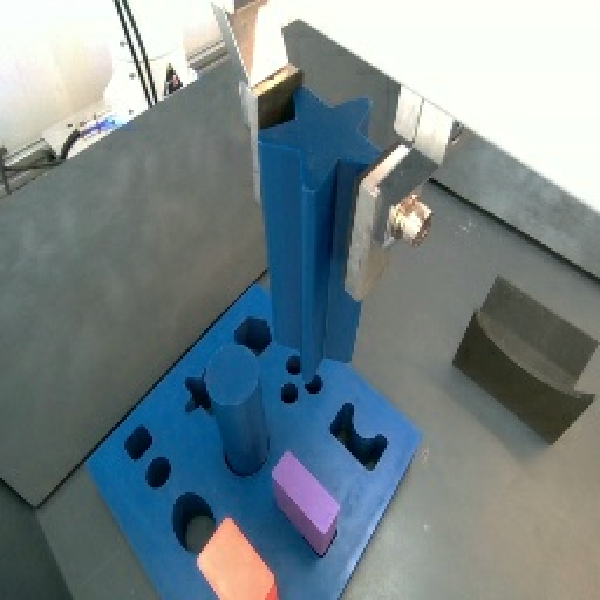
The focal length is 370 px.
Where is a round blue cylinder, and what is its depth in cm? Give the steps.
Pixel: (233, 380)
Edges: (229, 345), (244, 475)
Span in the image = sqrt((244 - 229)^2 + (475 - 345)^2) = 131 px
Physical span ≈ 10.4 cm
Depth = focal length * physical span / span in the image = 370 * 10.4 / 131 = 29.4 cm
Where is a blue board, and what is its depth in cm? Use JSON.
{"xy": [165, 462], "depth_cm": 35.2}
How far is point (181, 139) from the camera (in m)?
0.46
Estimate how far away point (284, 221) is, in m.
0.14
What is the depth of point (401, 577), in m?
0.34
